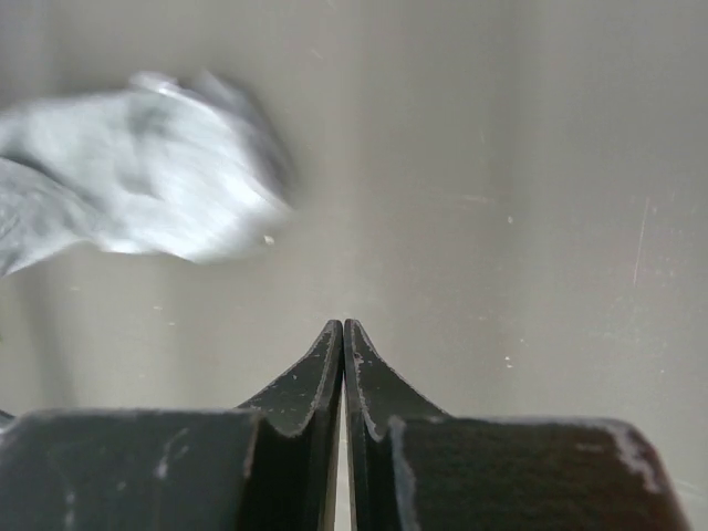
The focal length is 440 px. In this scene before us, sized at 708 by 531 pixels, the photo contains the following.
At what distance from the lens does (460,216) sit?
0.252 meters

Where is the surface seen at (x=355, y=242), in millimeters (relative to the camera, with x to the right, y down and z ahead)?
(1, -18, 289)

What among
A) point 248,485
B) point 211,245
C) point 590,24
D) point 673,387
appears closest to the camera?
point 248,485

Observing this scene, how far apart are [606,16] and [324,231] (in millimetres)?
192

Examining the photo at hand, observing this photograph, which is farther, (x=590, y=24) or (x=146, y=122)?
(x=146, y=122)

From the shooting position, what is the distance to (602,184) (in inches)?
8.47

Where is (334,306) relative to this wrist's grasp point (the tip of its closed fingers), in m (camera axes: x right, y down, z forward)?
(-0.010, 0.007, 0.162)

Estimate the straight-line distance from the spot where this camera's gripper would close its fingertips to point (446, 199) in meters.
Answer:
0.134

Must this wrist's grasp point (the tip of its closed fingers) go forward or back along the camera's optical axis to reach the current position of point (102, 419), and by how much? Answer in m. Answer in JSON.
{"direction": "back", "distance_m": 0.116}

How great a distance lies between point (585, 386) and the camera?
0.804ft

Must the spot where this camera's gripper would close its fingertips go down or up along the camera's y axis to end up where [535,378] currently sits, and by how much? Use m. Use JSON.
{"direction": "down", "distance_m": 0.045}

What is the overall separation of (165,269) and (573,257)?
32.5 cm

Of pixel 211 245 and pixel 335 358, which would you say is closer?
pixel 335 358

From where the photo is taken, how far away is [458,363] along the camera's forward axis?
0.911ft

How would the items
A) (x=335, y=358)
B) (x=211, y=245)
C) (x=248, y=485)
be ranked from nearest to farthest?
(x=248, y=485) → (x=335, y=358) → (x=211, y=245)

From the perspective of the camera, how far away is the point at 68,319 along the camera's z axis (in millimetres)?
486

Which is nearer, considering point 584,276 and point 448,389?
point 584,276

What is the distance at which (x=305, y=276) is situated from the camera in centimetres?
31.5

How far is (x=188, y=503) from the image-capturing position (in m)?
0.029

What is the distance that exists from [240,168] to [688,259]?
273mm

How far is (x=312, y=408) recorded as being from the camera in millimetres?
76

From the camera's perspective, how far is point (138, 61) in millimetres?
335

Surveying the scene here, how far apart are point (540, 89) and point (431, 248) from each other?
4.06 inches

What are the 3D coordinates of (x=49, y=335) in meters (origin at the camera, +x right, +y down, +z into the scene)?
(-0.367, 0.080, 0.516)

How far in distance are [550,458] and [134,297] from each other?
447 millimetres

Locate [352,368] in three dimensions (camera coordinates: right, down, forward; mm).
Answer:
(0, 23, 100)

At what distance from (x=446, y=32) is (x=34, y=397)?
66.6cm
